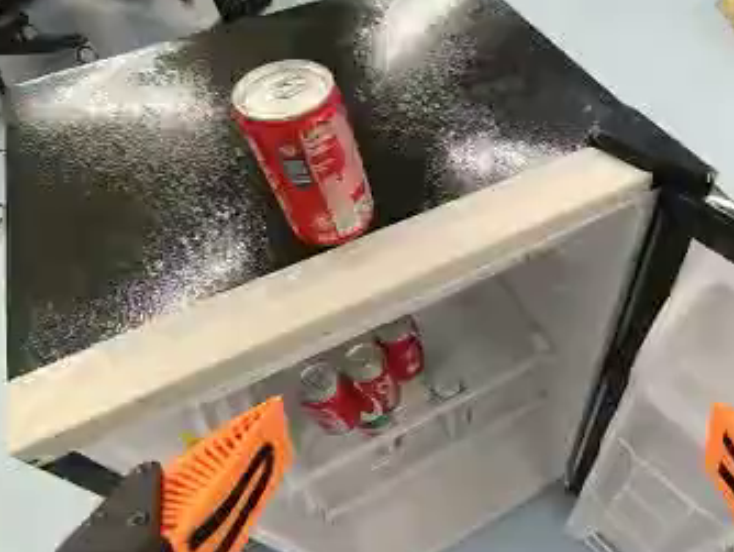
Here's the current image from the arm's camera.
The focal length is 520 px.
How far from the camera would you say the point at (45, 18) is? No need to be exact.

about 101 in

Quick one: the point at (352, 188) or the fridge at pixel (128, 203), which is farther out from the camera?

the fridge at pixel (128, 203)

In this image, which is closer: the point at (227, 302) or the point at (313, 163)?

the point at (313, 163)

